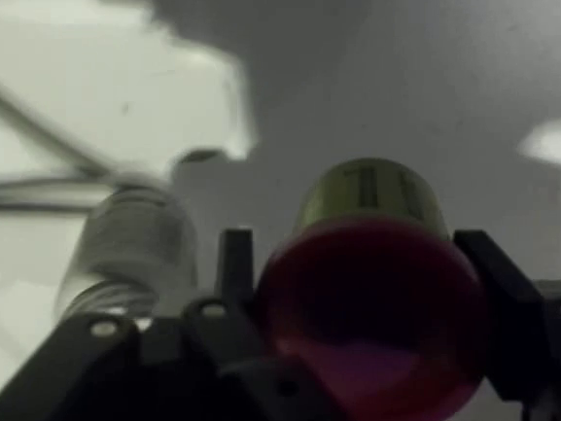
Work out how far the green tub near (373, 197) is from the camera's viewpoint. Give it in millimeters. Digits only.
163

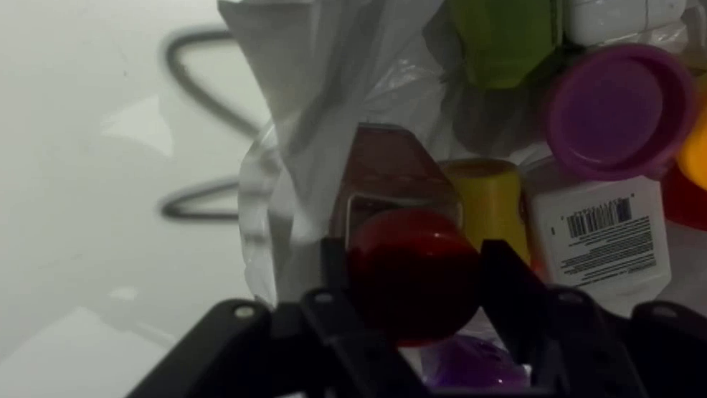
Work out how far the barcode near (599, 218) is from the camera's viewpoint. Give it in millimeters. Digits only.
239

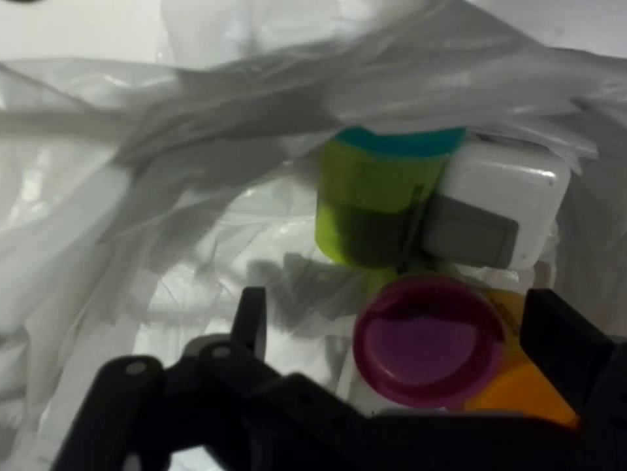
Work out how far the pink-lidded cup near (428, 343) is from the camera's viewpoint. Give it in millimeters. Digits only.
166

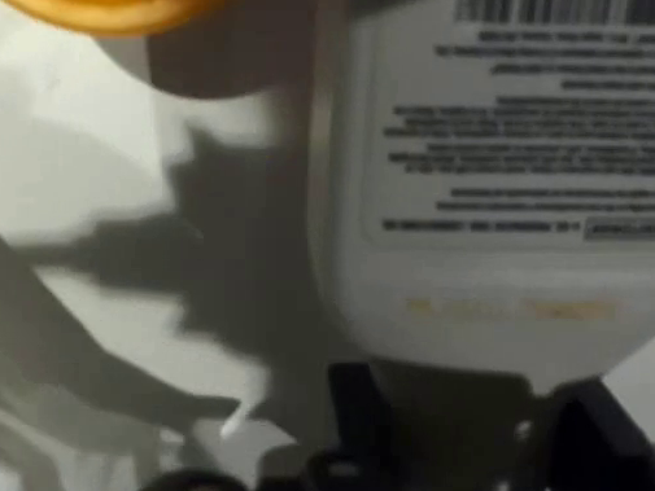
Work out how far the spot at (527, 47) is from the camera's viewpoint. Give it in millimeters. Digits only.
119

